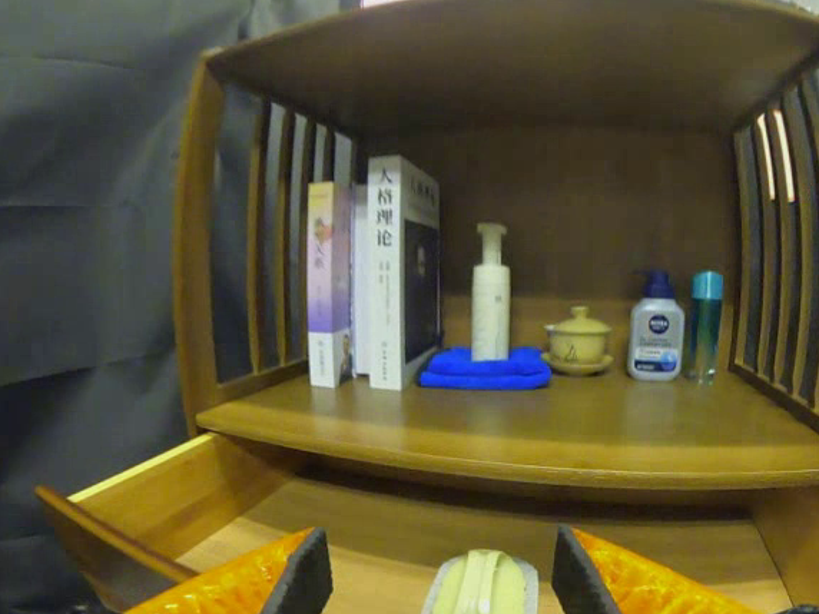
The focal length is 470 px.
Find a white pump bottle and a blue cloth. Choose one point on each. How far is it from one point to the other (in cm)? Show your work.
White pump bottle: pixel (491, 276), depth ≈ 53.6 cm
Blue cloth: pixel (453, 372), depth ≈ 49.1 cm
Offset in the image plane ≈ 13.2 cm
Depth offset = 53.6 - 49.1 = 4.5 cm
Distance = √(offset in the image plane² + depth offset²) = √(13.2² + 4.5²) = 13.9 cm
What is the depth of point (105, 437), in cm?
70.5
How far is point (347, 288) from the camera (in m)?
0.50
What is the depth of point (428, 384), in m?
0.49
